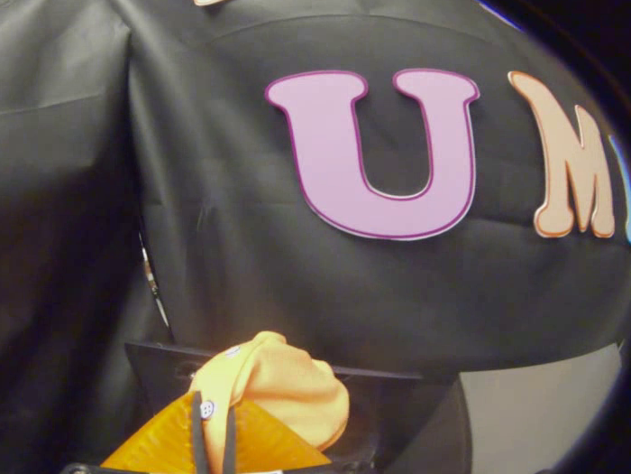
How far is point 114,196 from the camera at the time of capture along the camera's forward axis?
36.6cm

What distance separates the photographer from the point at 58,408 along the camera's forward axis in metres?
0.25

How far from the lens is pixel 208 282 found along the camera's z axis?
0.49 m

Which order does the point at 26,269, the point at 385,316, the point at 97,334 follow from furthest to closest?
the point at 385,316
the point at 97,334
the point at 26,269

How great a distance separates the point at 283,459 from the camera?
2.81 inches

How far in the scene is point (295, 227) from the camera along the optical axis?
0.48 metres

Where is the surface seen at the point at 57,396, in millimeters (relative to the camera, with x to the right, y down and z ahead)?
(-372, 275, 251)

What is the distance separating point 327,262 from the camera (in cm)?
48.4

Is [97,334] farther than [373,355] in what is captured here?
No

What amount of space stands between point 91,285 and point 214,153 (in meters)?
0.31

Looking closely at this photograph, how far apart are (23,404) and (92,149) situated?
45.3cm

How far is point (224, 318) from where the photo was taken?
1.669ft

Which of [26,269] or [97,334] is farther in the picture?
[97,334]

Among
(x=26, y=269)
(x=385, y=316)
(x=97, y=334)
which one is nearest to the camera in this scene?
(x=26, y=269)

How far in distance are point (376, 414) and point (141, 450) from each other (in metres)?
0.29

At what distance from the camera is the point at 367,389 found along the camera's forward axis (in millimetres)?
264

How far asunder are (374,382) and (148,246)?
1.361 ft

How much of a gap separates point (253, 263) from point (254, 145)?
22.8cm

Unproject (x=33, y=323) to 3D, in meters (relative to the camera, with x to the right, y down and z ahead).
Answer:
(-0.353, 0.119, 0.234)

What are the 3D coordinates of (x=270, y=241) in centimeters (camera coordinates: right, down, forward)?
(-7.4, 0.8, 49.3)

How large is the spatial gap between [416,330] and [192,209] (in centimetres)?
44.4

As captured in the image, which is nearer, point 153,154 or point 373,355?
point 153,154

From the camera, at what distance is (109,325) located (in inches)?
14.40
